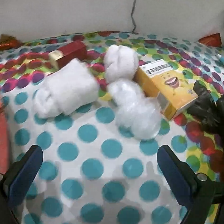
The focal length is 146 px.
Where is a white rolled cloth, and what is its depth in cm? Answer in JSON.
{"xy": [67, 89], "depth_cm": 16.0}
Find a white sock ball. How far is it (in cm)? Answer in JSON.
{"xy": [121, 62], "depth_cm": 19.3}
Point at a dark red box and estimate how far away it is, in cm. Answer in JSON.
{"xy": [72, 54], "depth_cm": 23.3}
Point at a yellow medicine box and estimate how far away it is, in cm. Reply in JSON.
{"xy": [167, 87], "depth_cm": 18.2}
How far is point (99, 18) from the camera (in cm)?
29.2
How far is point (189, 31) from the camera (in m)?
0.306
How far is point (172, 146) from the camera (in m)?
0.167
